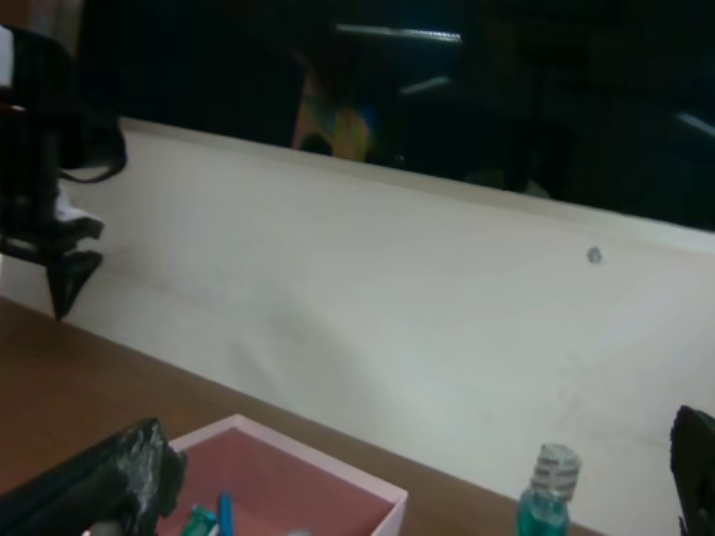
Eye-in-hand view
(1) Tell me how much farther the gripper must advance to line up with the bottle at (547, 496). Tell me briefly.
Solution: About 0.183 m.
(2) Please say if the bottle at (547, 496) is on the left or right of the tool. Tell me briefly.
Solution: Right, no doubt.
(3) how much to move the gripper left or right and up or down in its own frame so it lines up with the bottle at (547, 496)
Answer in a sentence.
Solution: Move 0.107 m right and 0.233 m down.
